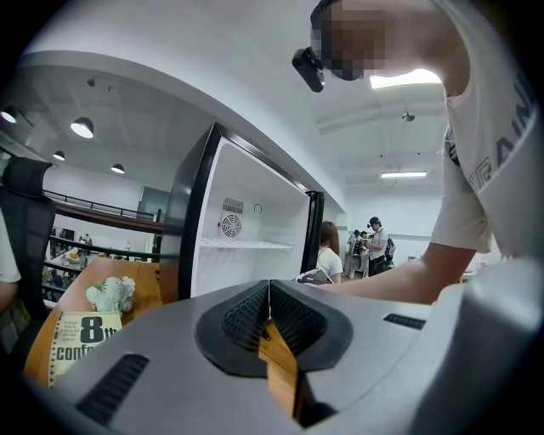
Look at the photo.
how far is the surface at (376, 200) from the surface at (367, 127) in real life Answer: 2.59 m.
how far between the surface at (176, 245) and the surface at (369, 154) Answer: 4.15 m.
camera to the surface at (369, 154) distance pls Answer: 2.68 m.
